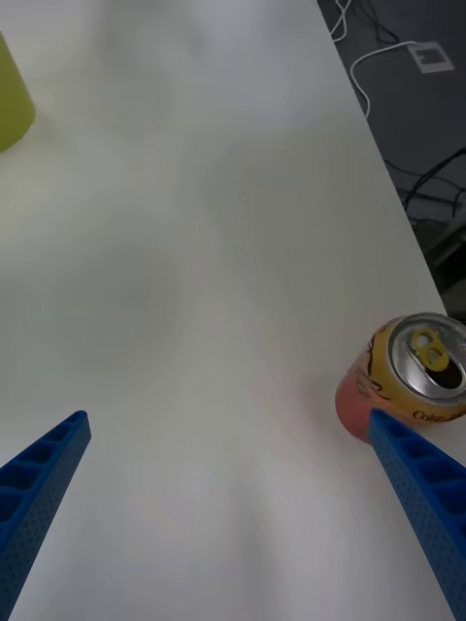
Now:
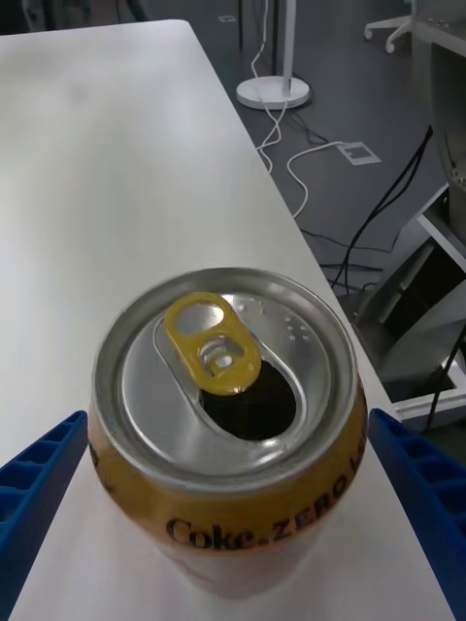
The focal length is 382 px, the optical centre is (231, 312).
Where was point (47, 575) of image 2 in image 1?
[274, 426]
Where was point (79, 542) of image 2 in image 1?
[287, 413]
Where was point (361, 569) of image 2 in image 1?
[438, 437]
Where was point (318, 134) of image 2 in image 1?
[389, 30]
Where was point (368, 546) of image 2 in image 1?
[443, 427]
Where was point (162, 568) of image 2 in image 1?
[334, 428]
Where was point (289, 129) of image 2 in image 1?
[357, 21]
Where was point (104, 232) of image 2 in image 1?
[256, 204]
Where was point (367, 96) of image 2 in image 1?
out of view
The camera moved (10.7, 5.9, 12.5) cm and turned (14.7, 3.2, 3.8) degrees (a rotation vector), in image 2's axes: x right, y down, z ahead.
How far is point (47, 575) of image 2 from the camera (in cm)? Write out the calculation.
In image 1: (274, 426)
Lens distortion: small
Corrected for the turn = (274, 426) rotated by (-14.7, -3.2, -3.8) degrees = (268, 540)
Disparity in x = 268 - 47 = 221 px
Pixels from centre = 268 - 231 = 37 px
Depth = (focal length × move right - pixels from centre × move ahead) / disparity = (382 × 10.7 - 37 × 12.5) / 221 = (4087.4 - 462.5) / 221 = 3624.9 / 221 = 16.4 cm
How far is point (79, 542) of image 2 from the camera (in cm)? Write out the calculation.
In image 1: (287, 413)
Lens distortion: small
Corrected for the turn = (287, 413) rotated by (-14.7, -3.2, -3.8) degrees = (281, 523)
Disparity in x = 281 - 79 = 202 px
Pixels from centre = 281 - 231 = 50 px
Depth = (focal length × move right - pixels from centre × move ahead) / disparity = (382 × 10.7 - 50 × 12.5) / 202 = (4087.4 - 625) / 202 = 3462.4 / 202 = 17.1 cm
